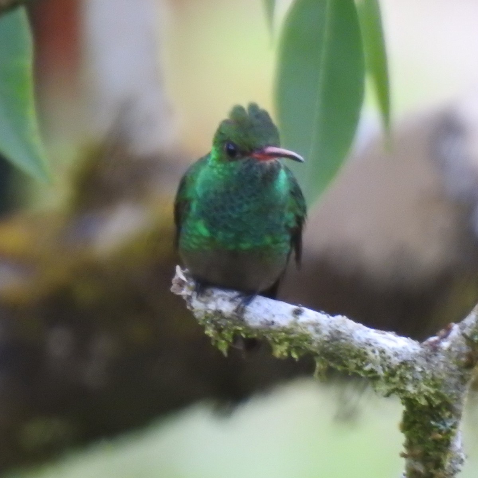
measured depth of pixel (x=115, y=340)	37.4 cm
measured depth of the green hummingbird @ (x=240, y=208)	30.3 cm
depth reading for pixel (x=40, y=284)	37.7 cm
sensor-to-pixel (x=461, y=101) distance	38.3 cm
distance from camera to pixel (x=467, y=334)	23.6 cm
